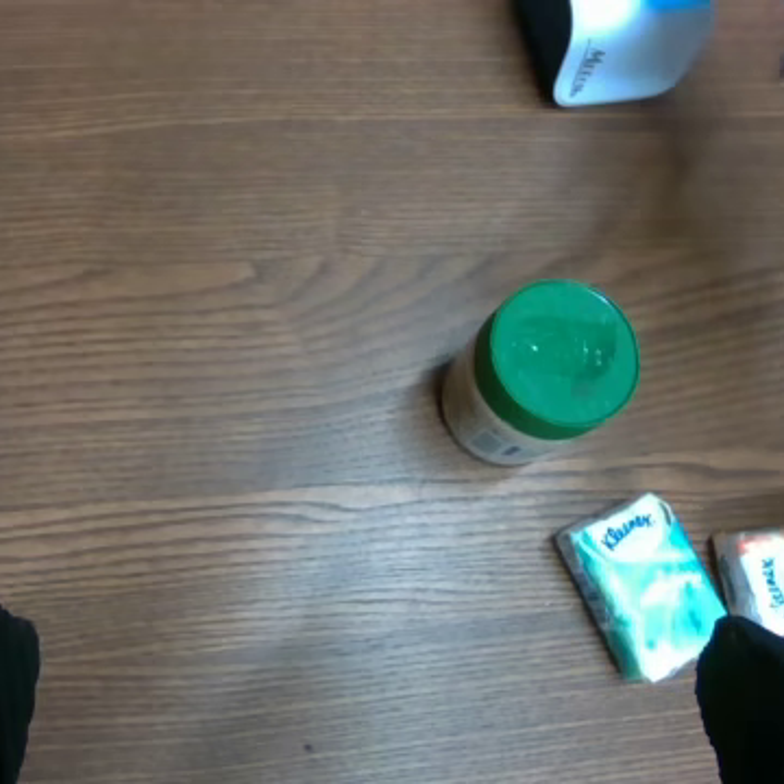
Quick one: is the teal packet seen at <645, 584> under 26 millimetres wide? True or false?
false
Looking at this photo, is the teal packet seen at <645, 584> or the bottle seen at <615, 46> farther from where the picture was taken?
the bottle
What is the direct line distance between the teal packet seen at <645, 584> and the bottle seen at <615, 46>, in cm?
29 centimetres
